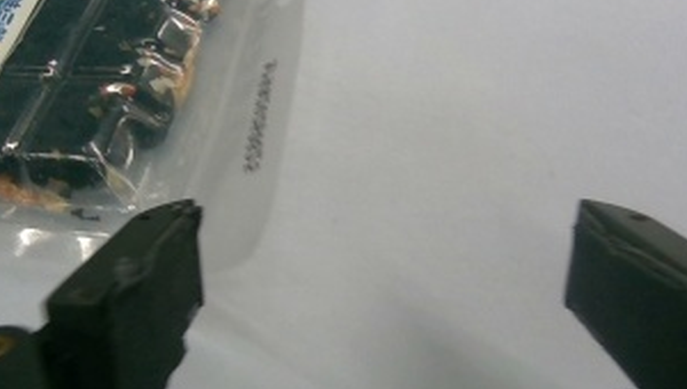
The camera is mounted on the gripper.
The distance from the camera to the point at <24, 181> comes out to 157 mm.
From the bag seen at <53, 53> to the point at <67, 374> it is 151 mm.
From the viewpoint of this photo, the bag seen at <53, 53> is 177 mm away.
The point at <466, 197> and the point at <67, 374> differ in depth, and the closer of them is the point at <67, 374>.
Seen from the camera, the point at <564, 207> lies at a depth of 164 mm.
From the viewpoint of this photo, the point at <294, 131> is 181 mm away.
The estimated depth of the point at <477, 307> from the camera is 147 mm.
